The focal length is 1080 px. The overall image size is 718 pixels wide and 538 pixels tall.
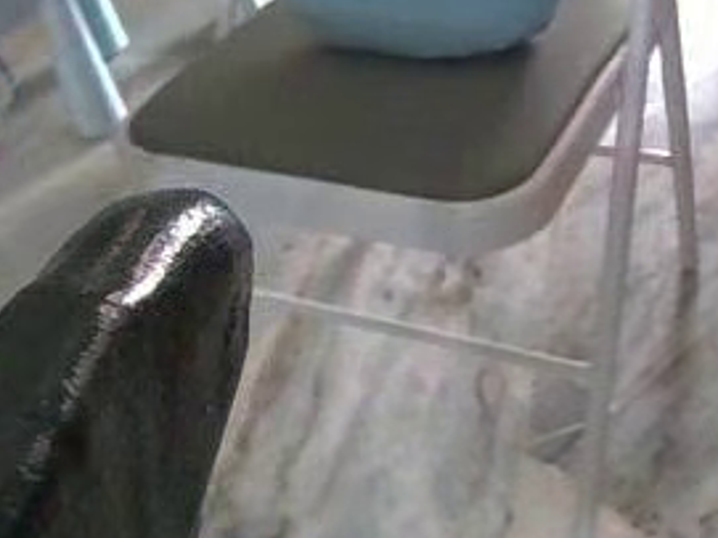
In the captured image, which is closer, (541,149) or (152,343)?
(152,343)

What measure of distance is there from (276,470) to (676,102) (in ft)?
1.779

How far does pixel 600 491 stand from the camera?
3.128ft

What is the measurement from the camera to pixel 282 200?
817mm

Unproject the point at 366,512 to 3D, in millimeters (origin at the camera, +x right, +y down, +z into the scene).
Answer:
(12, 232, 1076)

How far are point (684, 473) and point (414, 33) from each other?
495 mm

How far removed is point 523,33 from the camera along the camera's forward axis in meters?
0.875

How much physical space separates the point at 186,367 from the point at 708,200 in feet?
4.283

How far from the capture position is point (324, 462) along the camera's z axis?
113.5 cm

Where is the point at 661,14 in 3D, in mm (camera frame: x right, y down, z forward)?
(264, -223, 913)

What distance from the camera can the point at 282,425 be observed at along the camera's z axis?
1.182 meters

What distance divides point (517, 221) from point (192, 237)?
0.684 meters

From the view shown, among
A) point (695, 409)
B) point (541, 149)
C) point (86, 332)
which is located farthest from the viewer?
point (695, 409)

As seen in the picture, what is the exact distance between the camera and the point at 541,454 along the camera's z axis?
1.082 meters

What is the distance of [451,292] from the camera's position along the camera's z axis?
128.1 centimetres

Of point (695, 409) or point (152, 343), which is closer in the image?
point (152, 343)

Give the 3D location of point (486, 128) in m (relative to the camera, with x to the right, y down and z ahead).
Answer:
(0.097, -0.106, 0.812)

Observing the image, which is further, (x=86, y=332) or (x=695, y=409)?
(x=695, y=409)

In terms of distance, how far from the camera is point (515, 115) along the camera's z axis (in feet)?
2.682

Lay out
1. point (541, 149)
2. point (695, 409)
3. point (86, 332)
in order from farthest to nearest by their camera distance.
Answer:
point (695, 409) → point (541, 149) → point (86, 332)

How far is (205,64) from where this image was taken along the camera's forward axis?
0.951 m

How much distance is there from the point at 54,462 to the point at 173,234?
0.027 meters

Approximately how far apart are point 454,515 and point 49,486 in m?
1.019
